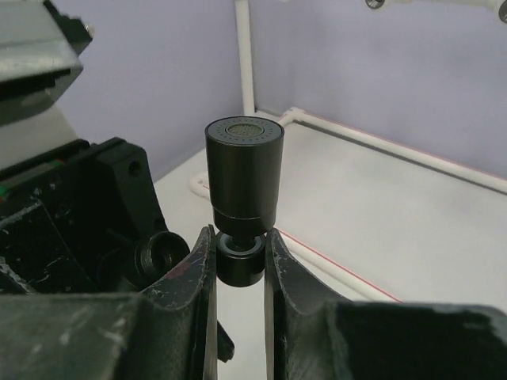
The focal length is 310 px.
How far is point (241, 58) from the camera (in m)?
0.652
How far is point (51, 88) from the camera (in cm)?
10.5
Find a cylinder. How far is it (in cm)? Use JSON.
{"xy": [243, 146], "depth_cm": 9.9}
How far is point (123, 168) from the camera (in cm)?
13.9
